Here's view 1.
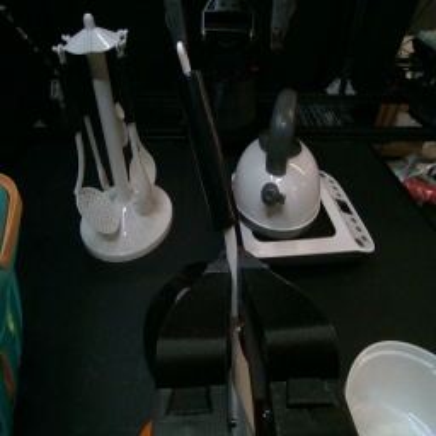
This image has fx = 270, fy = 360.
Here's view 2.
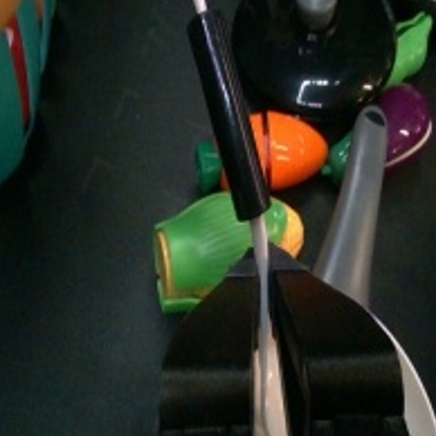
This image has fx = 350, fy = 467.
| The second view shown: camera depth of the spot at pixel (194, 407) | 71 millimeters |
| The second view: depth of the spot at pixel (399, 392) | 68 millimeters |
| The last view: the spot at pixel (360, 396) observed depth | 68 millimeters |
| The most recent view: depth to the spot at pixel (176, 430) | 72 millimeters |
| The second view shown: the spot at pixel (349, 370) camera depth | 70 millimeters |
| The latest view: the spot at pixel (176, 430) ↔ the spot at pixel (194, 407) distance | 5 millimeters |
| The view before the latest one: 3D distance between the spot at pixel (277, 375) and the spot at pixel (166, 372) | 29 millimeters |
